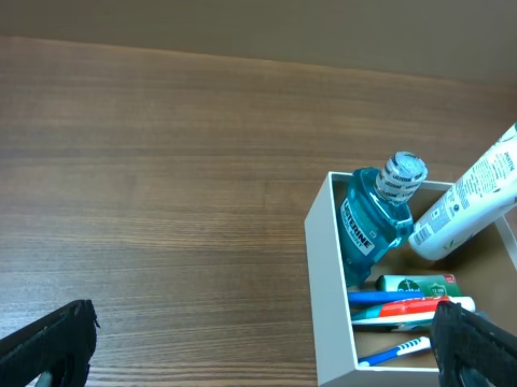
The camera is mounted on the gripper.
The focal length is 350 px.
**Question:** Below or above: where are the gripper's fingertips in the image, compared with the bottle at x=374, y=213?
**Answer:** Below

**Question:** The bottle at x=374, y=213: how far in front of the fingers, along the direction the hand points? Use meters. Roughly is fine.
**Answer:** 0.19 m

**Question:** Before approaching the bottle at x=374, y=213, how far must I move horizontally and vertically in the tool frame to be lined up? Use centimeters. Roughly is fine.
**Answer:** Right: 9 cm and down: 7 cm

